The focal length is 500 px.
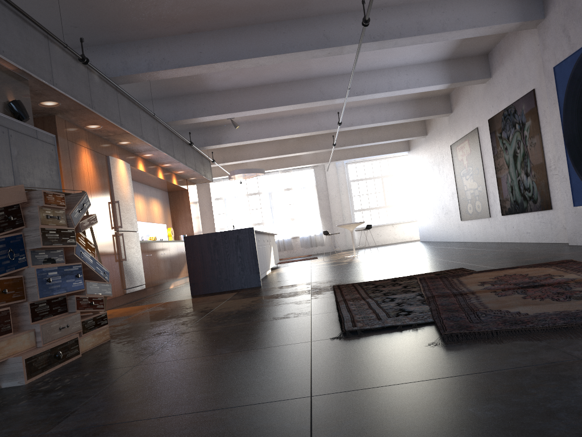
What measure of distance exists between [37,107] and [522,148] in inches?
318

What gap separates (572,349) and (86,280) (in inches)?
142

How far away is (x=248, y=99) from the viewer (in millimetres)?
10498

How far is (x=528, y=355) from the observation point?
2194mm

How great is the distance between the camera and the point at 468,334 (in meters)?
2.63

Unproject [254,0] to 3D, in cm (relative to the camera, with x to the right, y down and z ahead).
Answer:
(-80, -312, 686)

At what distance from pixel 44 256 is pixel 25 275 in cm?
26

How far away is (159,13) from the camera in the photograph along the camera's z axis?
22.5ft

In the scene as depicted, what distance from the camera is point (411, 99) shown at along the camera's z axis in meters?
13.4

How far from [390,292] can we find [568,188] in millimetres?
4330

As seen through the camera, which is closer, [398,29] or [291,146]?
[398,29]

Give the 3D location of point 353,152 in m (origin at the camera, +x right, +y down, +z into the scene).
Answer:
(1.57, -2.92, 19.17)

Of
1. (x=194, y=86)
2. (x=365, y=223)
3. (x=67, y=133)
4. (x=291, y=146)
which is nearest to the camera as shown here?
(x=67, y=133)

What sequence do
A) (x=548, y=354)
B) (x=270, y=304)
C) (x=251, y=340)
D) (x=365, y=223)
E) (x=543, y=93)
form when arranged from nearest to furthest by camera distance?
1. (x=548, y=354)
2. (x=251, y=340)
3. (x=270, y=304)
4. (x=543, y=93)
5. (x=365, y=223)

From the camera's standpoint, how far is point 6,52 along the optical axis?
4.79 meters

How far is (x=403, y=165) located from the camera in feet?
72.9

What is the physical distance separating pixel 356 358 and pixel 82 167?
6064 millimetres

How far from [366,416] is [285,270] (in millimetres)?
10086

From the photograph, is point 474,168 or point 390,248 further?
point 390,248

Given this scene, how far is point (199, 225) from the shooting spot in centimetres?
1447

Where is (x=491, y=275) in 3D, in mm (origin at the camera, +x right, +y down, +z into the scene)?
(1798, 458, 5057)

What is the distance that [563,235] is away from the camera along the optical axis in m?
8.42

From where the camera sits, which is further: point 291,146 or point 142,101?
point 291,146
